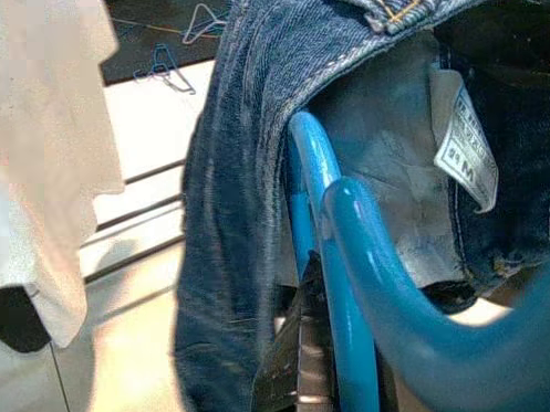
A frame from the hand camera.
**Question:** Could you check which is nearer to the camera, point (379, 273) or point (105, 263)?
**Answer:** point (379, 273)

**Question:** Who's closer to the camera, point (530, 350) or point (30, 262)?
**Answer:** point (530, 350)

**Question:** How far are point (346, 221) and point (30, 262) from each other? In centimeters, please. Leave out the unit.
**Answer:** 46.8

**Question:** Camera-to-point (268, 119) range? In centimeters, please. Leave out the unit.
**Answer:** 11.7

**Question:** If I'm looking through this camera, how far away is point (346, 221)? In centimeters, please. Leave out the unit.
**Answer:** 6.6

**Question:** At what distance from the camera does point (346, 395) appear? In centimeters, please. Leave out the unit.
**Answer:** 6.3

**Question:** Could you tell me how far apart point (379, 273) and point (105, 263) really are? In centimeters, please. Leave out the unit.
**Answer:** 101.3

